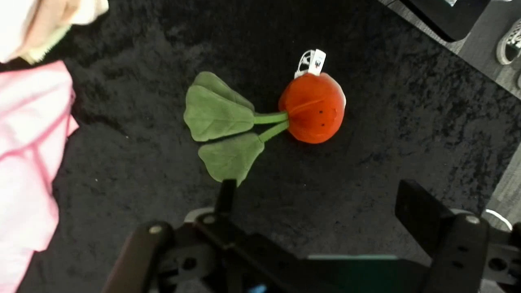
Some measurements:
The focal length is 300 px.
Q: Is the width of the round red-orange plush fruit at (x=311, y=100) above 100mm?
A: no
